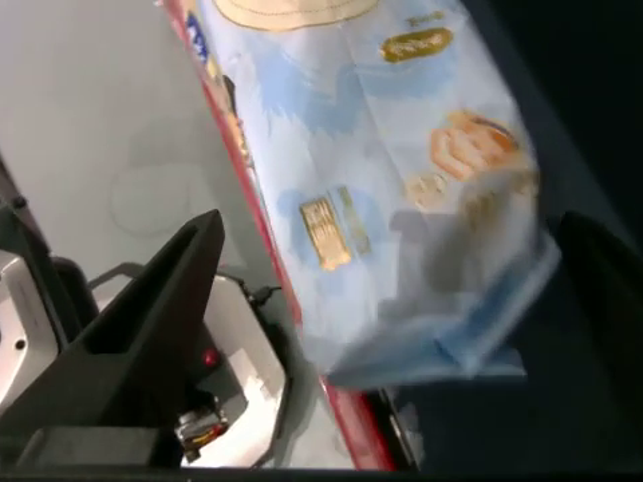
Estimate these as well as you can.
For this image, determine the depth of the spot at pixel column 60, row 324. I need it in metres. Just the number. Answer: 0.371
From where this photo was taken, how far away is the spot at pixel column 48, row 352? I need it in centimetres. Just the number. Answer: 35.5
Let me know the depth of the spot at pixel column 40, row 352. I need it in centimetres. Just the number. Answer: 35.2
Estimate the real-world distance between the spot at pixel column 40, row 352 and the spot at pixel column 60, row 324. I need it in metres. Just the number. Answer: 0.026
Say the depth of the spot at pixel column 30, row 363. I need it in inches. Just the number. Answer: 13.7
